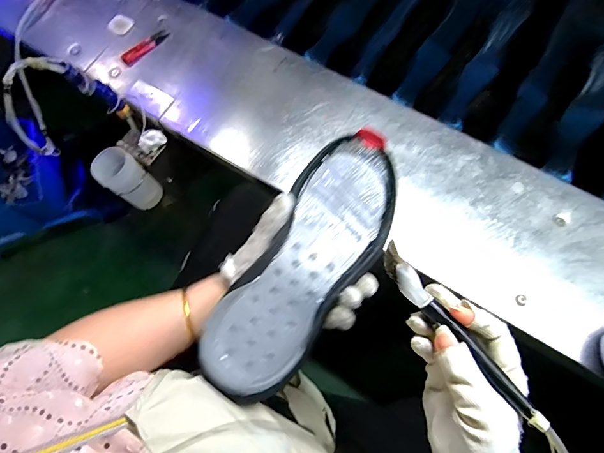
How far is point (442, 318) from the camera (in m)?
0.27
